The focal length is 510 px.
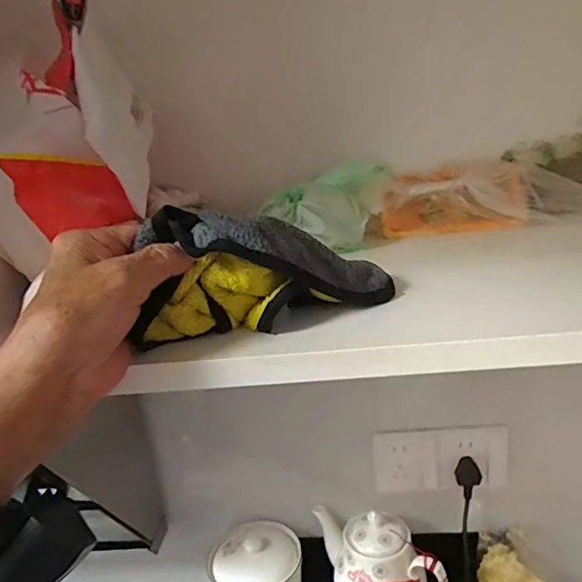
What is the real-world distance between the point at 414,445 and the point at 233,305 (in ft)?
1.467

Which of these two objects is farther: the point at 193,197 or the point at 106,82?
the point at 193,197

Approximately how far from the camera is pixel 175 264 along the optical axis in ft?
0.932

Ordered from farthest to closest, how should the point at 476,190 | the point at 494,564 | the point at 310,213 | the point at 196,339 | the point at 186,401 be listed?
the point at 186,401, the point at 494,564, the point at 476,190, the point at 310,213, the point at 196,339

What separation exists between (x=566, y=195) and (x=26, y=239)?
0.496 meters

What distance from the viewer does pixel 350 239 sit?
1.594 ft

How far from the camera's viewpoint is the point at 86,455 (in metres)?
0.630

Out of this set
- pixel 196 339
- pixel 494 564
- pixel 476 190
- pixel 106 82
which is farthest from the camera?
pixel 494 564

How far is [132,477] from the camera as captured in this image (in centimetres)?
69.1

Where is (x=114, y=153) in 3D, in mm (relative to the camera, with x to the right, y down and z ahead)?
(-130, -101, 383)

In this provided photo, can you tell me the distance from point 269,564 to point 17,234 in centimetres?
49.1

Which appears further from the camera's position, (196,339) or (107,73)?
(107,73)

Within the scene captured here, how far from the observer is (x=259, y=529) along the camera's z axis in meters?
0.686

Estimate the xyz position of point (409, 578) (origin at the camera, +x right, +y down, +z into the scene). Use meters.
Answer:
(0.142, 0.345, 0.604)

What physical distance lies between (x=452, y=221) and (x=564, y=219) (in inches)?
4.06

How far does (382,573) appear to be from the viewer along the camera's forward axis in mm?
598

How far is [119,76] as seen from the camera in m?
0.418

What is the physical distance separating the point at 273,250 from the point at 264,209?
0.208 metres

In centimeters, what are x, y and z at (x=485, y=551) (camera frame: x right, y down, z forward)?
(25.8, 34.5, 66.9)

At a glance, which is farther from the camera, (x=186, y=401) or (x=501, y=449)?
(x=186, y=401)

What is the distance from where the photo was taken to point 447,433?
65.7 cm

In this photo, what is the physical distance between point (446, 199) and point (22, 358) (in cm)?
42.9

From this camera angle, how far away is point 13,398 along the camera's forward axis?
0.233 meters
